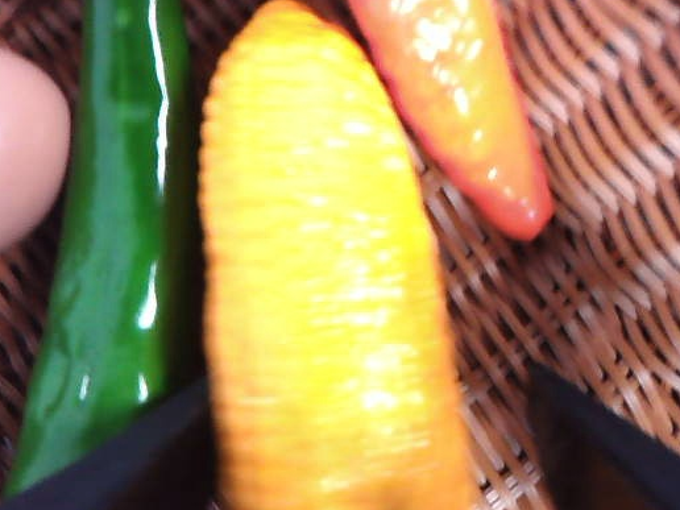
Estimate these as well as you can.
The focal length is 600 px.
(1) From this vantage point, how far off is the yellow-orange corn at <324, 319>?
a: 6in
b: 4in
c: 3in
Solution: b
(2) Please report the distance between the lens and the green pepper at <113, 214>.
a: 5in
b: 10in
Solution: a
(3) Depth order question: does the spot at <88, 463> come after the spot at <125, 356> going away from the camera?
a: Yes
b: No
Solution: b
(4) Tell me the distance between the camera and the spot at <206, 29>.
a: 4in
b: 3in
c: 6in
Solution: c
(5) Where along the depth axis is the spot at <199, 496>, counting from the camera?
a: 4in
b: 2in
Solution: a
(6) depth from camera for the spot at <562, 85>
No need to be exact.
Solution: 5in
(7) Let me know whether the spot at <452, 452> is farther from the camera than 2in.
a: No
b: Yes
Solution: b
(8) Distance, the green pepper at <113, 214> to the yellow-orange corn at <324, 319>?
a: 1in
b: 2in
Solution: b
